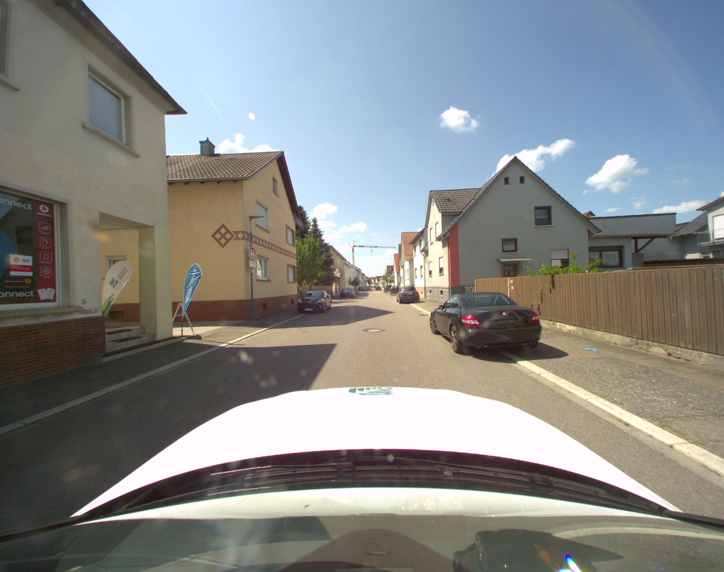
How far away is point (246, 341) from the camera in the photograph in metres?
8.19

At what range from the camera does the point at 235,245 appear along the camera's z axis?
481 inches

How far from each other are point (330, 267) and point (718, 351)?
1501 inches

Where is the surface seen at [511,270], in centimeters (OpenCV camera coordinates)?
(984, -96, 1852)

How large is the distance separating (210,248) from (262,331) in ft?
17.9

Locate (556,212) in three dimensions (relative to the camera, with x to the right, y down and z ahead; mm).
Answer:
(12694, -4764, 18140)

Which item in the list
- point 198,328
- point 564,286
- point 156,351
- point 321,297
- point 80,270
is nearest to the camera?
point 80,270

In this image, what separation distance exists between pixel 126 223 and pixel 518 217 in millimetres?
20218

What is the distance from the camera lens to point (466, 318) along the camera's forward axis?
18.5 ft

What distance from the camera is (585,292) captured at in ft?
22.5

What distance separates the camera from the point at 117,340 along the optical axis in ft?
21.6

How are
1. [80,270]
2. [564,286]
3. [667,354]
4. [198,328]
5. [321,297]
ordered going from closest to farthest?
[667,354] < [80,270] < [564,286] < [198,328] < [321,297]

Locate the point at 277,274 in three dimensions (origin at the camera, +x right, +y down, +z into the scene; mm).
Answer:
(-5690, -583, 17177)

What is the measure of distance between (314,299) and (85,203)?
11.5 meters

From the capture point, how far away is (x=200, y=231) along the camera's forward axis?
12556 mm

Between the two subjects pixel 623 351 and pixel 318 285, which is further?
pixel 318 285

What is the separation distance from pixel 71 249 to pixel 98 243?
1.78ft

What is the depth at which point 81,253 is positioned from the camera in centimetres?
561

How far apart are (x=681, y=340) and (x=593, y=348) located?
125 cm

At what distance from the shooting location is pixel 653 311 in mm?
5211

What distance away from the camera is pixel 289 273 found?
20417 millimetres

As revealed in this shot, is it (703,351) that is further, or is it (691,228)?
(691,228)

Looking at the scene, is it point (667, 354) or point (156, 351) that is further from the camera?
point (156, 351)
